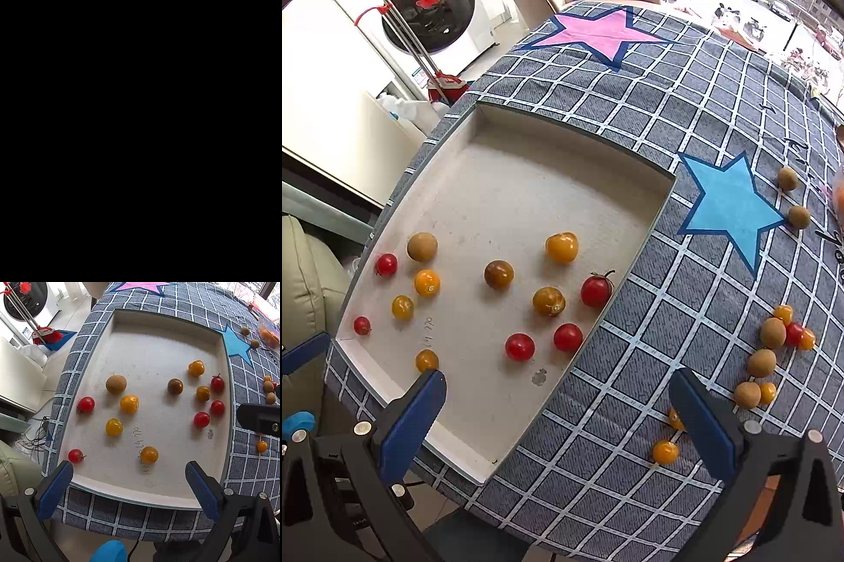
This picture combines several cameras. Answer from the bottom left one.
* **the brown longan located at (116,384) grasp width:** 2.8 centimeters
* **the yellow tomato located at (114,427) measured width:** 2.1 centimeters
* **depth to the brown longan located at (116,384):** 17.6 centimeters
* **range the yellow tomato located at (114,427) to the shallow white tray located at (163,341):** 17.5 centimeters
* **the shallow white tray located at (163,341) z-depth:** 21.5 centimeters
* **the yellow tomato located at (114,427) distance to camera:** 17.1 centimeters
